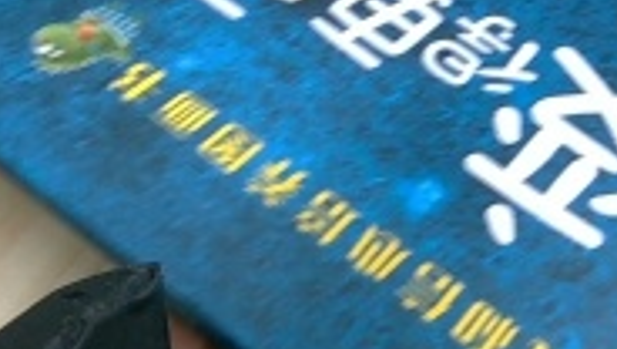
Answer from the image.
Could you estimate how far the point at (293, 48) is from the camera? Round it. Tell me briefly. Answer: The point at (293, 48) sits 5 in from the camera.
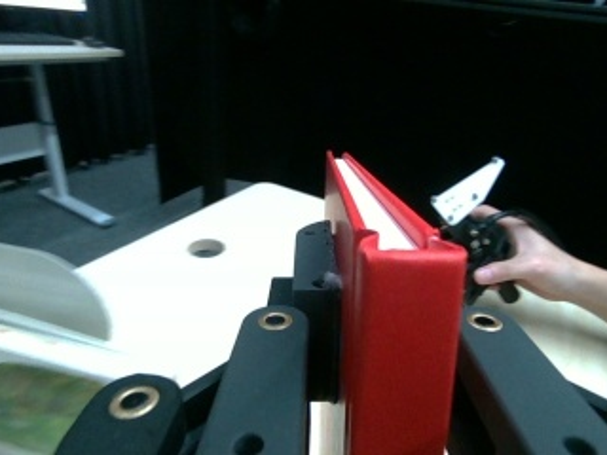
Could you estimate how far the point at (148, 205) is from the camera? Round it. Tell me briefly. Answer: The point at (148, 205) sits 82 in from the camera.
